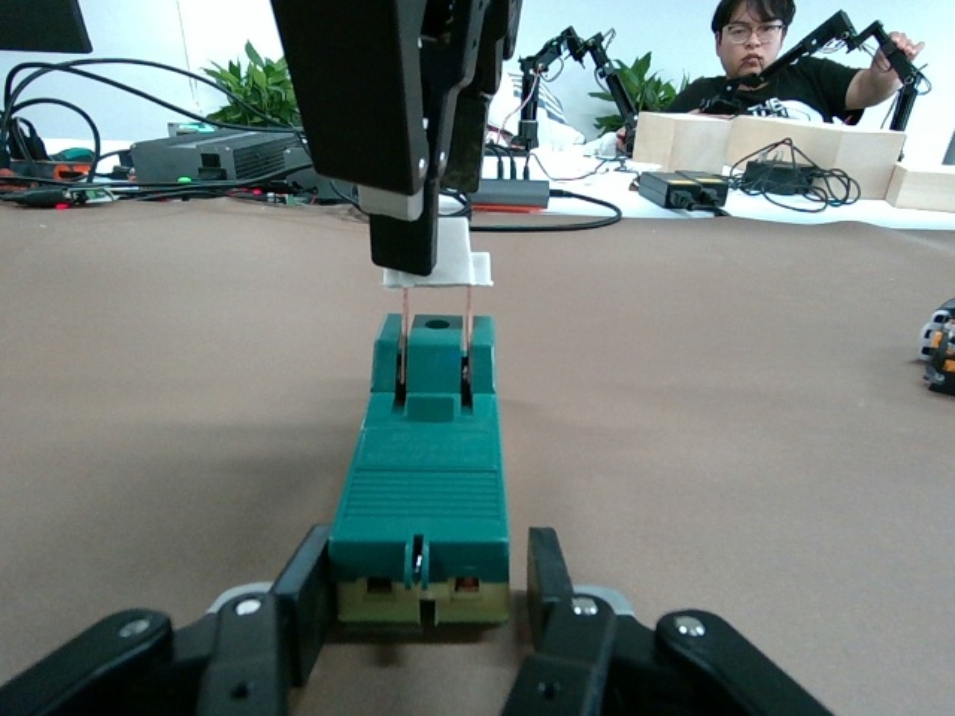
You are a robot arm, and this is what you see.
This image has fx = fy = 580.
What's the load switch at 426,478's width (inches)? 1.7 inches.
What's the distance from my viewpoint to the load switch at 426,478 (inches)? 6.1 inches.
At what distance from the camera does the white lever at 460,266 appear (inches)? 7.8 inches.
